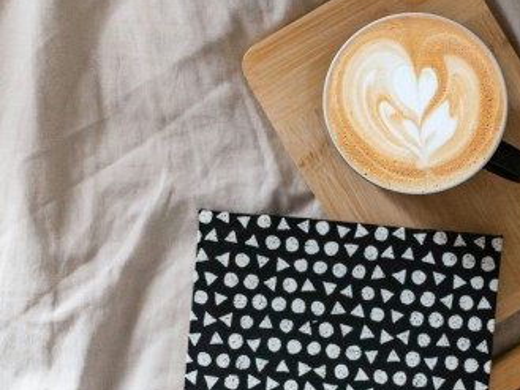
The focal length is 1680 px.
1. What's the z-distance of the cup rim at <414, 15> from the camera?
41.2 inches.
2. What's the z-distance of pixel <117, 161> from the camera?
42.7 inches.
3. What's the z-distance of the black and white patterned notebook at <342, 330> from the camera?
42.0 inches.
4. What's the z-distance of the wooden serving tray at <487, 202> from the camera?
42.2 inches.
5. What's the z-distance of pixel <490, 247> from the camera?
41.6 inches.
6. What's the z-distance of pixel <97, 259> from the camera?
42.7 inches.
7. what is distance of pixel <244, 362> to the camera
42.1 inches.
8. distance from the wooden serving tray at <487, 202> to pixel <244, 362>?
7.3 inches.
